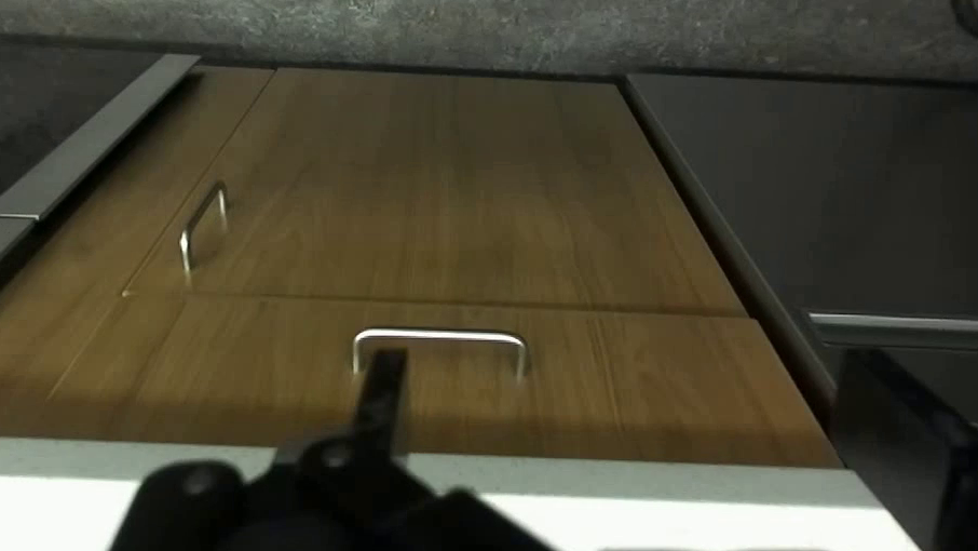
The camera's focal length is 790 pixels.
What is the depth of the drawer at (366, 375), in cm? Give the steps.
Physical size ≈ 43.9 cm
Opposite edges: (75, 364), (797, 392)
Apparent size = √((797 − 75)² + (392 − 364)²) = 723 px
Distance = focal length × physical size / apparent size = 790 × 43.9 / 723 = 48.0 cm
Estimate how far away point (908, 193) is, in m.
0.714
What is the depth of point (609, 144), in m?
0.833
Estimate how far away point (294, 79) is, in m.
1.001
